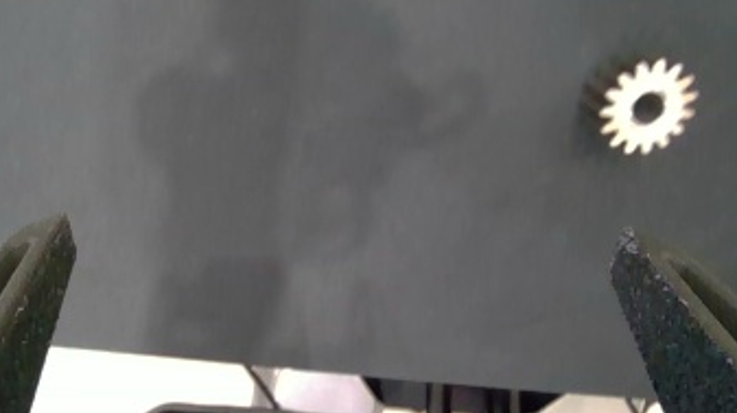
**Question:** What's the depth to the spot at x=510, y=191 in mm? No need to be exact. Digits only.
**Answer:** 369

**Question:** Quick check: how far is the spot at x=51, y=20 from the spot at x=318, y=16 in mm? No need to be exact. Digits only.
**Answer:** 120

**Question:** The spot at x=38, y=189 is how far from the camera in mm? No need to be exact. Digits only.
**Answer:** 339

